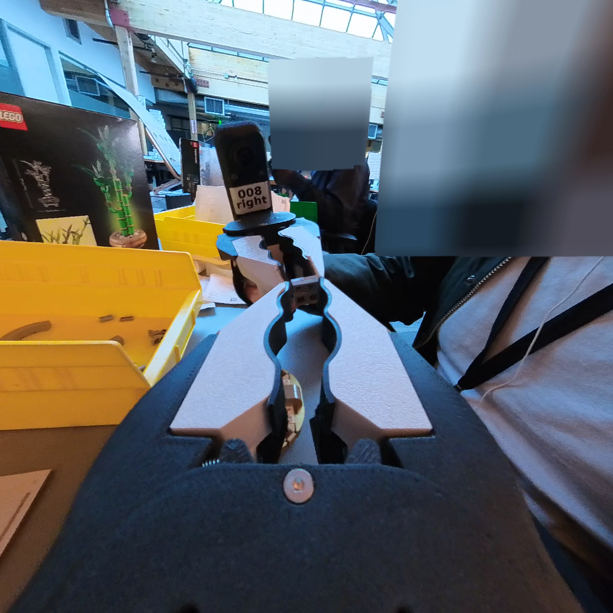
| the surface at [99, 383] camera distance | 201 mm |
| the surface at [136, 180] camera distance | 460 mm |
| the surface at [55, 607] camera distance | 38 mm |
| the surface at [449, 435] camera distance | 62 mm |
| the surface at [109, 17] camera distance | 4340 mm |
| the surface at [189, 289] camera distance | 379 mm |
